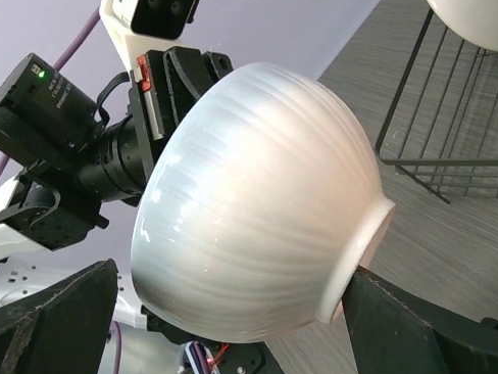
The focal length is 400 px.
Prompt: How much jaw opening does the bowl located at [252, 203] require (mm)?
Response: Approximately 77 mm.

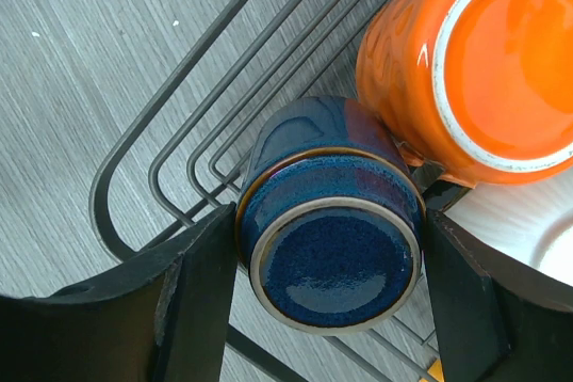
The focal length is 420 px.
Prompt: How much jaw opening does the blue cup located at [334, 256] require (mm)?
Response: Approximately 59 mm.

